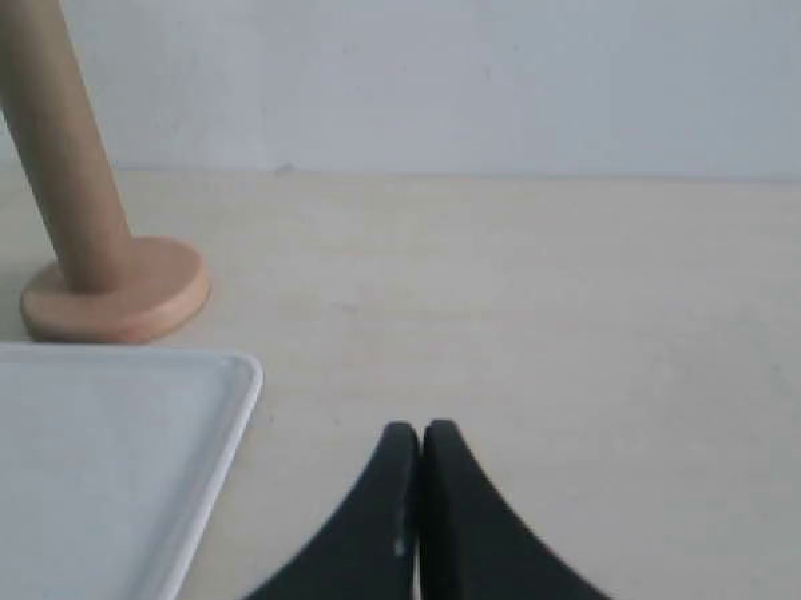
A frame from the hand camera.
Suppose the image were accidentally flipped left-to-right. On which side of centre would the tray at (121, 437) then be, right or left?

right

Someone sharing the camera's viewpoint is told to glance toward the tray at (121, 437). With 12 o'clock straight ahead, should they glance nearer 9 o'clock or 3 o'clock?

9 o'clock

